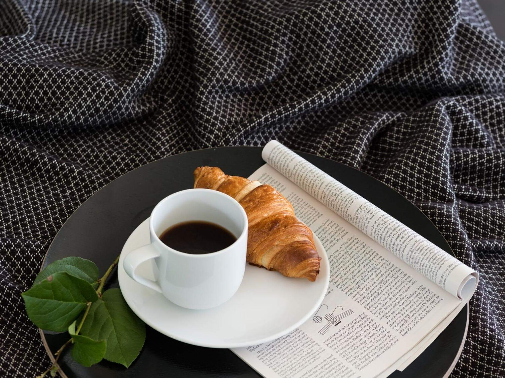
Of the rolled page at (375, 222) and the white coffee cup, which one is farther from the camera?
rolled page

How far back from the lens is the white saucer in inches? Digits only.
24.6

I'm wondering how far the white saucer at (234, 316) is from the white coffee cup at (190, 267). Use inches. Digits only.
2.8

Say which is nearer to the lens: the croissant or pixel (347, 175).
croissant

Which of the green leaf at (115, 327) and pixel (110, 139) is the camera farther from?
pixel (110, 139)

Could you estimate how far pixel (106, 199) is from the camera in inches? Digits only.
29.0

